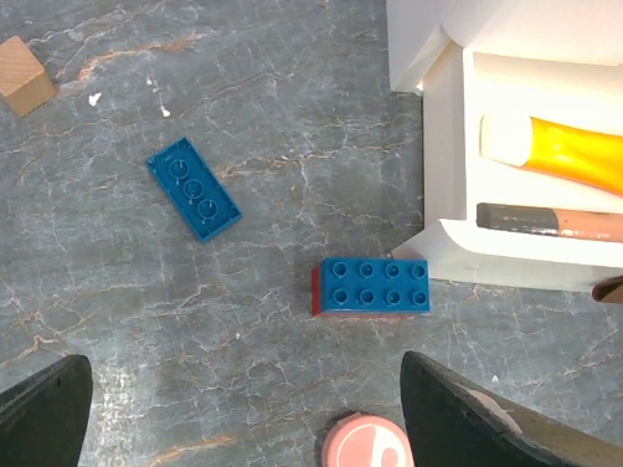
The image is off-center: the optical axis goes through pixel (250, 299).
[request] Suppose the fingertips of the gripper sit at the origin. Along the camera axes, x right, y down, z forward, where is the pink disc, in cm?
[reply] (7.2, 7.9, 17.5)
